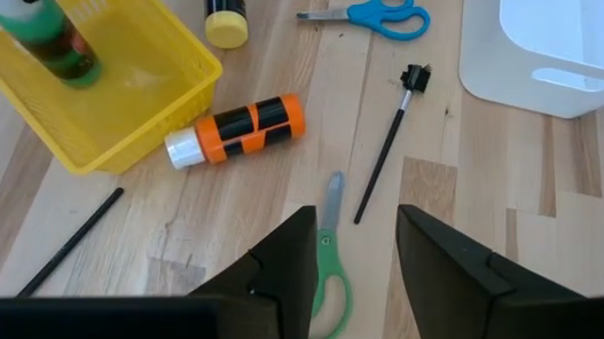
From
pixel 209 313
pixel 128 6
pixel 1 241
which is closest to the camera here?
pixel 209 313

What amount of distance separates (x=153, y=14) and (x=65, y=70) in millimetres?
73

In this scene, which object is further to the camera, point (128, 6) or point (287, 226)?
point (128, 6)

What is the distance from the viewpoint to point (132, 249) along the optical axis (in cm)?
27.0

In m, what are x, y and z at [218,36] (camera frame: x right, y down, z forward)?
(-0.067, -0.108, 0.303)

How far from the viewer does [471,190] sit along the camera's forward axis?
29.5 cm

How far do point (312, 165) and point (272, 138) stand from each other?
0.134 ft

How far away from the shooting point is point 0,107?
296 mm

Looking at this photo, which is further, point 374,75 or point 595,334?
point 374,75

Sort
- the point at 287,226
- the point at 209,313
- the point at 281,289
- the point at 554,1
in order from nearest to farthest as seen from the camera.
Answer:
the point at 209,313 < the point at 281,289 < the point at 287,226 < the point at 554,1

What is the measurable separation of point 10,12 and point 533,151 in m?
0.385

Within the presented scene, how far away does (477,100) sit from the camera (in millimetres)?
320

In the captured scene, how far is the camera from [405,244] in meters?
0.095

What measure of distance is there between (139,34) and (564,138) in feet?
1.252

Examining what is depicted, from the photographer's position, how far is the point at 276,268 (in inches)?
2.67

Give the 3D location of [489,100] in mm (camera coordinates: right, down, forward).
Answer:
(169, -62, 319)

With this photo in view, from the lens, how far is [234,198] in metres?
0.284

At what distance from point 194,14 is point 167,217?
0.590 feet

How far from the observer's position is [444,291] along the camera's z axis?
73mm

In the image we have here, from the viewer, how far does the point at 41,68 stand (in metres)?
0.302

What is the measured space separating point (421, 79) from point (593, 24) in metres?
0.191

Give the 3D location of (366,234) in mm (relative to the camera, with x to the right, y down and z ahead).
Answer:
(49, 49, 280)
